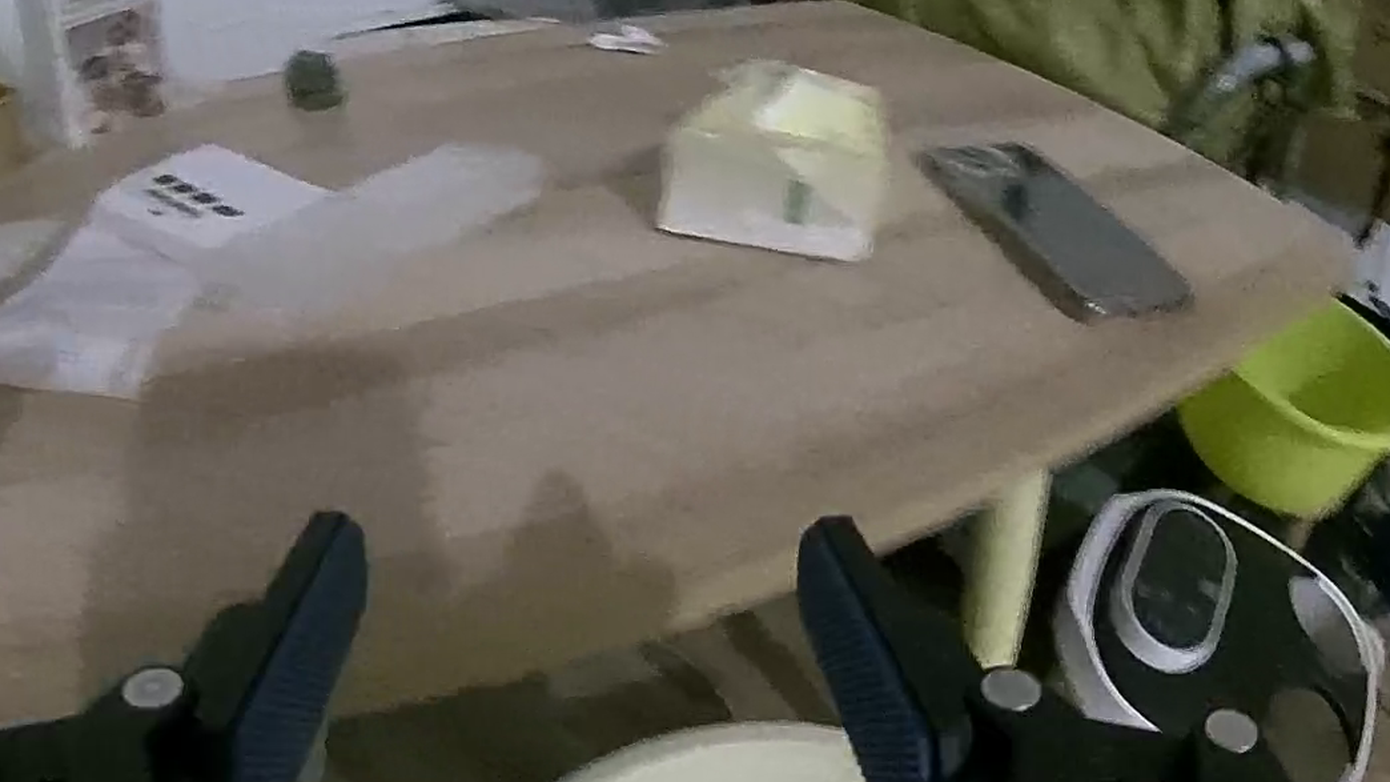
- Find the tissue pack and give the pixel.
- column 774, row 176
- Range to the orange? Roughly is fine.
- This photo doesn't show any orange.
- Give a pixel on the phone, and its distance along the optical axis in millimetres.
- column 1048, row 231, 332 millimetres
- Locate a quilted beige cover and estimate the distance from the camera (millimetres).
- I can't tell, because I don't see any quilted beige cover.
